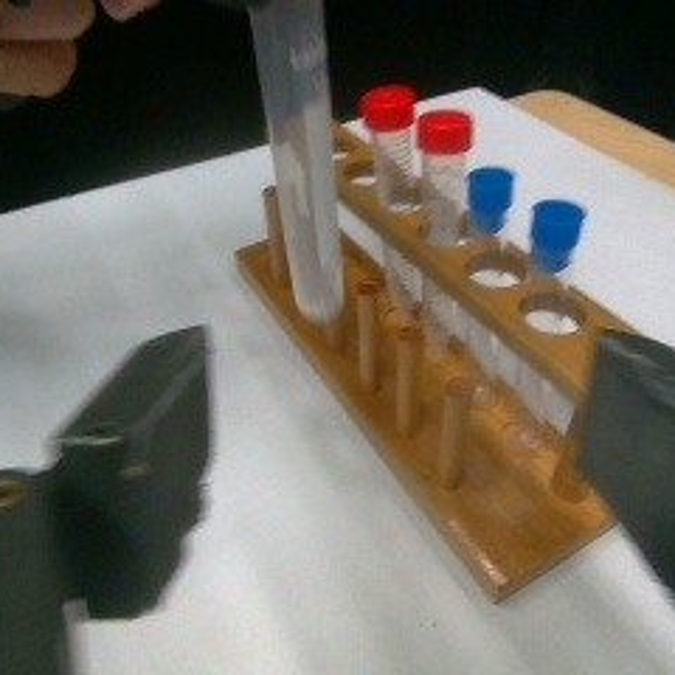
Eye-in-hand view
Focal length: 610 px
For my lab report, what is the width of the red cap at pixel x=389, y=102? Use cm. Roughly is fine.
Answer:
2 centimeters
